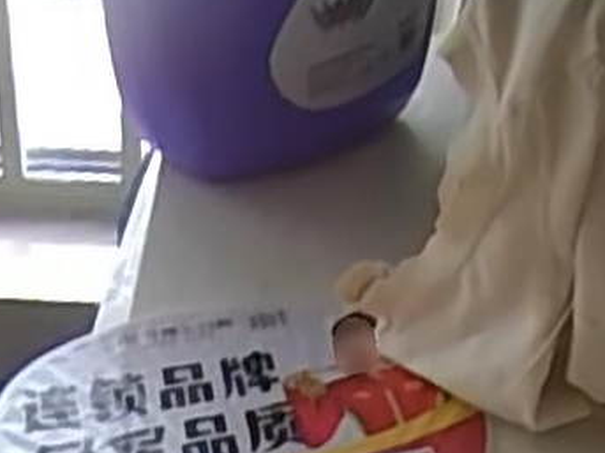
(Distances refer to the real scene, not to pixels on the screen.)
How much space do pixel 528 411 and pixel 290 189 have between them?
25.2cm

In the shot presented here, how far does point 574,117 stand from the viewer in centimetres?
51.1

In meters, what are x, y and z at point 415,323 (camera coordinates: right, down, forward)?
(0.052, 0.045, 0.590)

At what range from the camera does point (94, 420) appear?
0.56 meters

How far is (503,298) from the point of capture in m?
0.56

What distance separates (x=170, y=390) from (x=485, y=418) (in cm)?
14.5

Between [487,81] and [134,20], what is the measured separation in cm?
32.0

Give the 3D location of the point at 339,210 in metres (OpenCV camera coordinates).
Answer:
(0.022, -0.009, 0.767)

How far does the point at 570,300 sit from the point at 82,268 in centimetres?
71.4

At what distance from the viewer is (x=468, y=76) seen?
548mm

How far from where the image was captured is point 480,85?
53.6 cm

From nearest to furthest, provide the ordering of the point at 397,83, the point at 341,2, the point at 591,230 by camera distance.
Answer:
the point at 591,230 < the point at 341,2 < the point at 397,83

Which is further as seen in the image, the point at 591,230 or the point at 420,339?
the point at 420,339

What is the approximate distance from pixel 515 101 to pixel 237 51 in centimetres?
35.2

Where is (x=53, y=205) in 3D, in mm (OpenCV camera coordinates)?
(-225, -19, 1153)

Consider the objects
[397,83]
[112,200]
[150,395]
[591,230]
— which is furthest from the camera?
[112,200]

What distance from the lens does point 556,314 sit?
0.55m

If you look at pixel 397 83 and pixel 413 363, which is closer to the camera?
pixel 413 363

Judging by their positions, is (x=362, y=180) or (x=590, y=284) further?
(x=362, y=180)

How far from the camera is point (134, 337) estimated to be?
614 mm

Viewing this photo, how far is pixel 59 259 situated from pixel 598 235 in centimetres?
73.1

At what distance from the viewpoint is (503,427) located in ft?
1.88

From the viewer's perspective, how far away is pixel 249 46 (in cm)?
84.7
